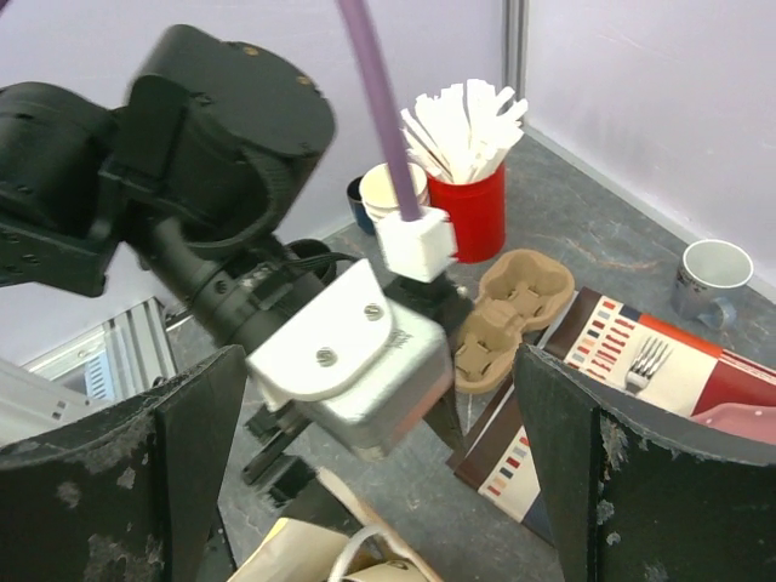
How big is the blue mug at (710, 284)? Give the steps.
True size ≈ 9.5 cm
Edges: (698, 319), (726, 241)
Size in pixels = sqrt((726 - 698)^2 + (319 - 241)^2) = 83 px
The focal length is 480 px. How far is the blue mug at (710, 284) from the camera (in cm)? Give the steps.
Depth = focal length * true size / size in pixels = 480 * 9.5 / 83 = 54.9 cm
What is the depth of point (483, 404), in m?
0.57
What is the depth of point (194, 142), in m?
0.17
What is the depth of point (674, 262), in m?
0.64
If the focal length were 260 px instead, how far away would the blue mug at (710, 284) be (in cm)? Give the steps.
Depth = focal length * true size / size in pixels = 260 * 9.5 / 83 = 29.8 cm
